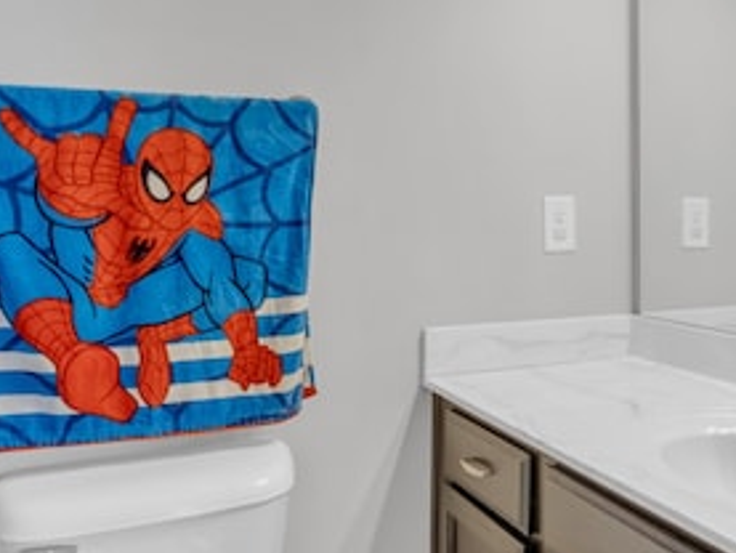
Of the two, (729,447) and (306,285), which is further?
(306,285)

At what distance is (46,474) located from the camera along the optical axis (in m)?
1.39

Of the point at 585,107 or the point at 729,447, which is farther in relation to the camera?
the point at 585,107

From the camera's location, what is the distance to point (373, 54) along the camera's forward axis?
1.56 meters

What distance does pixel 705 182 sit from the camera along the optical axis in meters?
1.65

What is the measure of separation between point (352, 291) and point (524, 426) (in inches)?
18.5

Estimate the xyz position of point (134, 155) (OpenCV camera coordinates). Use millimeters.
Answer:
(-396, -215, 1378)

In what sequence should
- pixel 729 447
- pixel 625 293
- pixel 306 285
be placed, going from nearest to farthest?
pixel 729 447
pixel 306 285
pixel 625 293

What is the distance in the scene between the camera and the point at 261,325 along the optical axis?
1475mm

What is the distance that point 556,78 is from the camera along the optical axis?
5.60 feet

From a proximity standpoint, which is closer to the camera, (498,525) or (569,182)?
(498,525)

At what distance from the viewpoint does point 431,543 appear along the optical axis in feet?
5.60

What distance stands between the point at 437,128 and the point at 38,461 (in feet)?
3.15

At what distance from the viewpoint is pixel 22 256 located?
134 cm

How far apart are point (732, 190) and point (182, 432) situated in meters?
1.23

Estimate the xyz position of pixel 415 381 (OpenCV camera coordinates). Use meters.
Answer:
(0.11, 0.22, 1.66)

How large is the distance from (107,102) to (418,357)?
30.9 inches

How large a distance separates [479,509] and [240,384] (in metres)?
0.51

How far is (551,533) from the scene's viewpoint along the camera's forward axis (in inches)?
49.5

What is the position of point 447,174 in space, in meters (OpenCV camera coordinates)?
(0.18, -0.22, 1.63)

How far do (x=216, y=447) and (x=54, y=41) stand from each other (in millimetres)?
779

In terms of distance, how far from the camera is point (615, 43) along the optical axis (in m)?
1.75

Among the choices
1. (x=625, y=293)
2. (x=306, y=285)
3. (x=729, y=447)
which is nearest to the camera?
(x=729, y=447)
